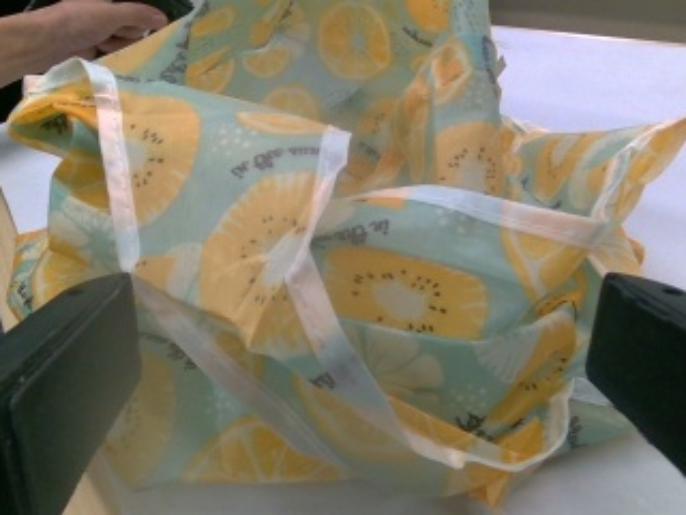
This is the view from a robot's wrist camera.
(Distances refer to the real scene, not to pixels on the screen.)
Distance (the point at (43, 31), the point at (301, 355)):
46.5 centimeters.
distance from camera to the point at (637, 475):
15.2 centimeters.
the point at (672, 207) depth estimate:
24.4 centimeters.
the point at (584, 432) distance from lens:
15.2 centimeters.
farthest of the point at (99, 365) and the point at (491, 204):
The point at (491, 204).
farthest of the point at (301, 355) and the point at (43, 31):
The point at (43, 31).
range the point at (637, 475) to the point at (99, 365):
16.3 centimeters.
